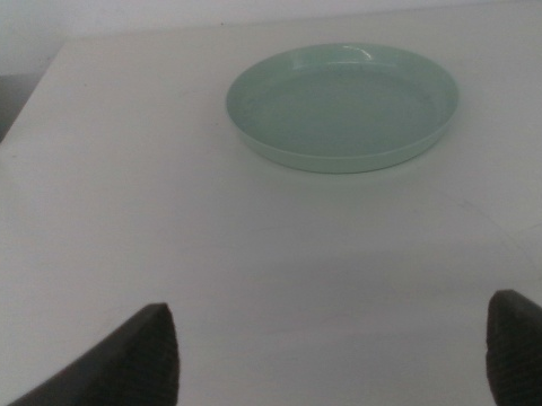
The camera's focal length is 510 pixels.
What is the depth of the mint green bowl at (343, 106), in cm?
40.8
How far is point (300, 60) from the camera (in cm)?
48.0
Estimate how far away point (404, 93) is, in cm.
44.4
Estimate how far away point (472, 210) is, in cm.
32.5
